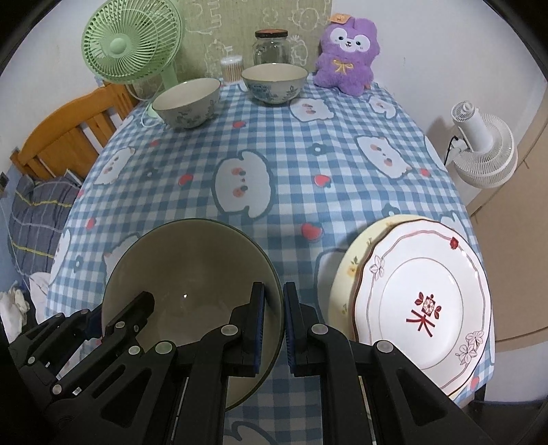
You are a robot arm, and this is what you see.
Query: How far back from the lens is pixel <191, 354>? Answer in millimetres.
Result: 69 millimetres
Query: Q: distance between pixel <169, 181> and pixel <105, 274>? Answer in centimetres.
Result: 16.2 centimetres
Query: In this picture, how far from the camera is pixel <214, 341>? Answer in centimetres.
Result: 7.1 centimetres
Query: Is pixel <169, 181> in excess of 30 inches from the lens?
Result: no
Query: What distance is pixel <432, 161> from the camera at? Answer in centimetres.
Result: 28.8 centimetres
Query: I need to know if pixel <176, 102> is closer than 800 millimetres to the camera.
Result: yes
